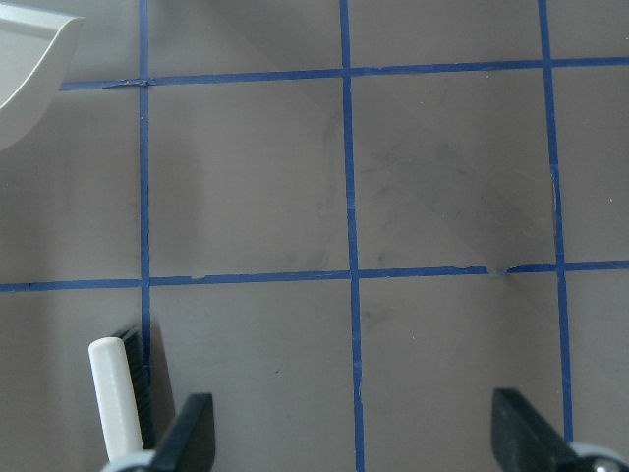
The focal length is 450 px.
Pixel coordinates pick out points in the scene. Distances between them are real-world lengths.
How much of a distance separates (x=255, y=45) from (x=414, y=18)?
192mm

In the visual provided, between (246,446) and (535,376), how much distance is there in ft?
1.114

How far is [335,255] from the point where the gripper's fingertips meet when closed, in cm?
37.0

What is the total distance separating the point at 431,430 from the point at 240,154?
386 millimetres

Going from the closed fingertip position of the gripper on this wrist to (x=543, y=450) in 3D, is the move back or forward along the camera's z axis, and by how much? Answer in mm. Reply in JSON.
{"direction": "back", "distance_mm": 47}

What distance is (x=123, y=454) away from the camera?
1.529ft

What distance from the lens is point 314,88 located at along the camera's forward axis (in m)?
0.536

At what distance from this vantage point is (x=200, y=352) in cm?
52.6

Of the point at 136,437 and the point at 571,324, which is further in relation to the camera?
the point at 571,324

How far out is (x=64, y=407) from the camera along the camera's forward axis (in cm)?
52.7

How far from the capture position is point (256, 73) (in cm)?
53.8

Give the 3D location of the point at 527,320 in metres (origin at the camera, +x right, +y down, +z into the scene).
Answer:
(0.237, 0.100, 0.519)

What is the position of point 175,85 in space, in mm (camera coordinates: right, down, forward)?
(-172, -176, 540)

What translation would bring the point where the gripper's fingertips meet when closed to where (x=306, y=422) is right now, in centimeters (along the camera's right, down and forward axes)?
(-2.7, 15.7, 36.0)

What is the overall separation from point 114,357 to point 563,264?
50.6 cm

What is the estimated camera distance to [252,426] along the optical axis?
52.1 cm

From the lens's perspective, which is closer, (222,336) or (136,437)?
(136,437)

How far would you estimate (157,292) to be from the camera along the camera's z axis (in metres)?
0.530

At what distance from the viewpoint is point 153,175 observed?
53.6 centimetres

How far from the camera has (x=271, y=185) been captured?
0.532 meters

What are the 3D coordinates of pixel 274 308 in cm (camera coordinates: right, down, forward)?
(-5.3, 8.7, 52.6)

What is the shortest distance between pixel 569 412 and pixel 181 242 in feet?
1.594

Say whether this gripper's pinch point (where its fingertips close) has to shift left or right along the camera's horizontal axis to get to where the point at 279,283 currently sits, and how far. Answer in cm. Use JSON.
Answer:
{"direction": "left", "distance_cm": 5.8}

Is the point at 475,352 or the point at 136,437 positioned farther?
the point at 475,352

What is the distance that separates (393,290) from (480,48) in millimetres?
302
